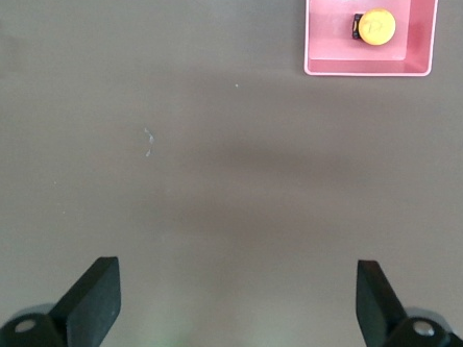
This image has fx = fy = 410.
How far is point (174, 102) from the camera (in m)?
0.547
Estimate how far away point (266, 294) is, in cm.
62.6
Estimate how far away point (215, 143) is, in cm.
56.1
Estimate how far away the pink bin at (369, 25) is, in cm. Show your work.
True size ≈ 15.3 cm
Edges: (305, 24), (433, 27)
Apparent size = √((433 - 305)² + (27 - 24)²) = 128 px
Distance = focal length · true size / apparent size = 410 · 15.3 / 128 = 49.0 cm
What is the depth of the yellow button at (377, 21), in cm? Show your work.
True size ≈ 3.9 cm
Edges: (377, 8), (377, 45)
Apparent size = 45 - 8 = 37 px
Distance = focal length · true size / apparent size = 410 · 3.9 / 37 = 43.2 cm
